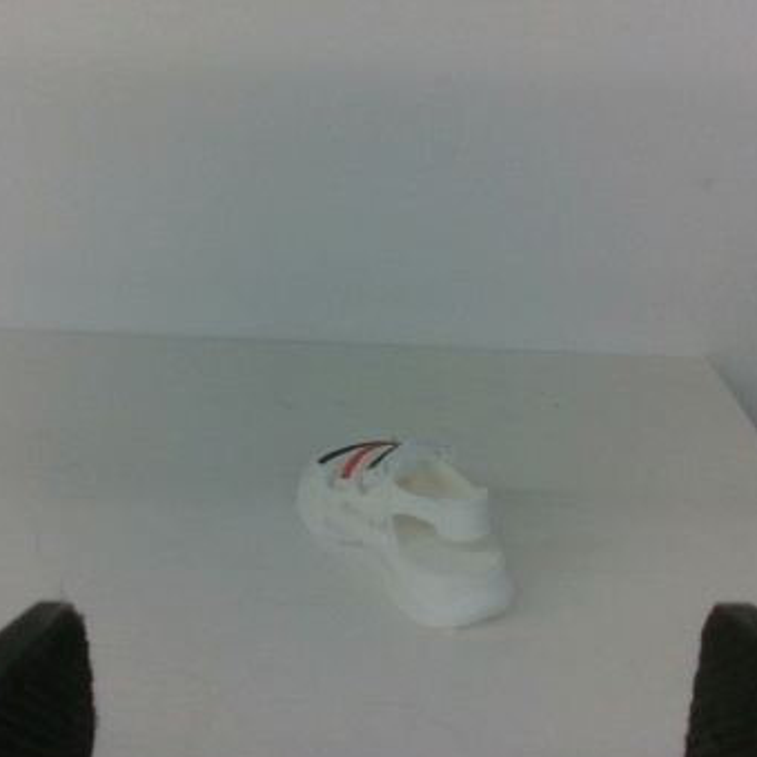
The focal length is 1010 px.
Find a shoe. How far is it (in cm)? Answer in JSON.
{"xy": [399, 531], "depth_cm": 41.1}
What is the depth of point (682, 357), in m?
0.654
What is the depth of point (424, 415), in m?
0.567
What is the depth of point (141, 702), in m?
0.363
